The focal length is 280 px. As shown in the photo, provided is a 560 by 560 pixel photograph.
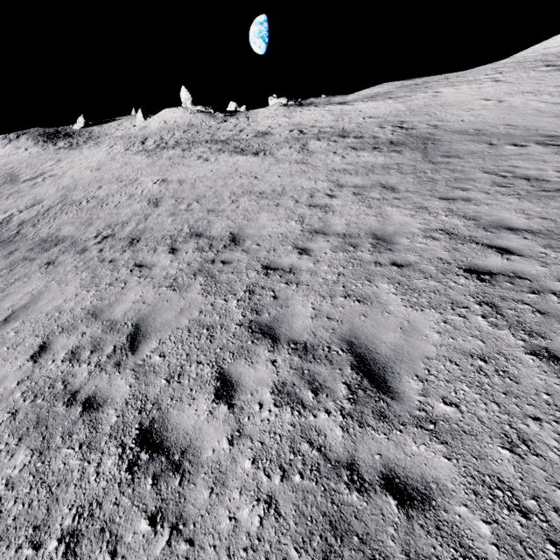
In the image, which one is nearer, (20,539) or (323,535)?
(323,535)

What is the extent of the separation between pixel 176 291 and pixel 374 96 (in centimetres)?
3669

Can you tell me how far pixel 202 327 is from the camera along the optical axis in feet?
16.6

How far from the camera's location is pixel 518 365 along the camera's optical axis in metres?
3.36

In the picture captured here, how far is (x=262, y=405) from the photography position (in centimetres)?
352

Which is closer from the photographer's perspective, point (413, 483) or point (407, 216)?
point (413, 483)

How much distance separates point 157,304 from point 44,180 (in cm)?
2859

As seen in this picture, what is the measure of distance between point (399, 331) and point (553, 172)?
9.13m

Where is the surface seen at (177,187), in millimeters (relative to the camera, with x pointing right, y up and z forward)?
(-5600, 5028, 15250)

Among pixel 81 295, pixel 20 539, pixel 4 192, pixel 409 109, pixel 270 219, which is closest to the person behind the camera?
pixel 20 539

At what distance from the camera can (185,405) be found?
372 cm

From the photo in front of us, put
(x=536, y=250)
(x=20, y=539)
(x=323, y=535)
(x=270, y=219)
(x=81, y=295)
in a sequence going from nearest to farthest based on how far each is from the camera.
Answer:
1. (x=323, y=535)
2. (x=20, y=539)
3. (x=536, y=250)
4. (x=81, y=295)
5. (x=270, y=219)

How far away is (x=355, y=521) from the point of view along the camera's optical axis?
2.39 m

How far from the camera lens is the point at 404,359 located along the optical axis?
3725mm

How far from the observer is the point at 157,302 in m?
6.12

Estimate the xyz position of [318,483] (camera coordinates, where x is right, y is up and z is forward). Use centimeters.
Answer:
(37, -195, 268)

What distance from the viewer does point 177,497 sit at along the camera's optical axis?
279cm

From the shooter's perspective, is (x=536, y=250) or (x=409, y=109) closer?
(x=536, y=250)

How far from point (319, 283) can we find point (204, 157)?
1850 centimetres

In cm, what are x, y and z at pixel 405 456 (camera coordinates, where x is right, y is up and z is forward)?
(123, -173, 275)

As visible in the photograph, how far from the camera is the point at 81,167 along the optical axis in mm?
27469

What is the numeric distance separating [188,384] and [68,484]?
1571mm

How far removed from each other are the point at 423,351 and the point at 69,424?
488 cm
